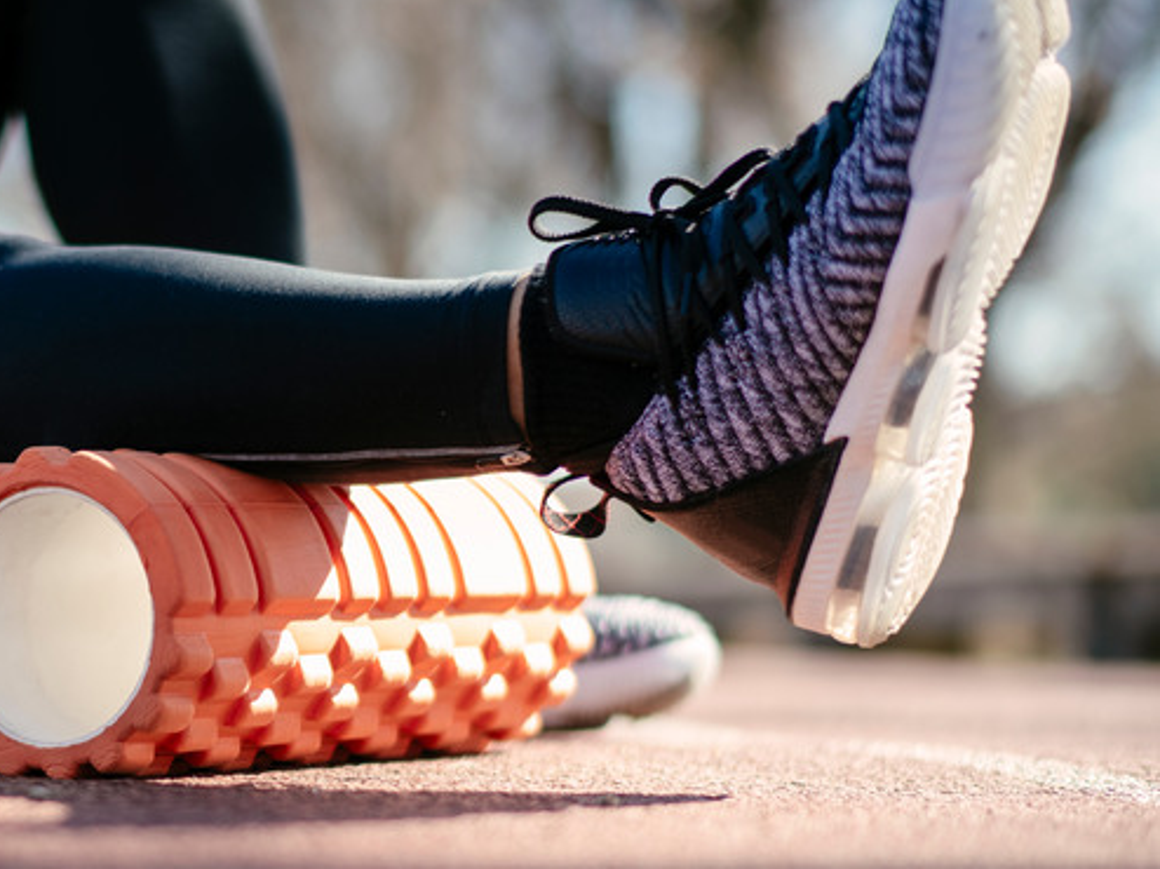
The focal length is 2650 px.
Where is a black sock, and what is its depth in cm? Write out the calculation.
Location: (574, 388)
Edges: (531, 273), (604, 466)
Span in the image = √((604 - 531)² + (466 - 273)²) = 206 px
Actual span ≈ 8.0 cm
Distance = focal length · actual span / span in the image = 2650 · 8.0 / 206 = 102.9 cm
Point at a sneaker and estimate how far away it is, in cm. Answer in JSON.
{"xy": [837, 299], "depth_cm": 100.4}
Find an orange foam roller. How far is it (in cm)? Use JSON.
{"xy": [240, 614], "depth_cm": 108.5}
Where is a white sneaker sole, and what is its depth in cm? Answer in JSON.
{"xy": [940, 285], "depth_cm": 98.9}
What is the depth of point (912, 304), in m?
0.991
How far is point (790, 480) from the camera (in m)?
1.033
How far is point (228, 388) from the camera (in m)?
1.075
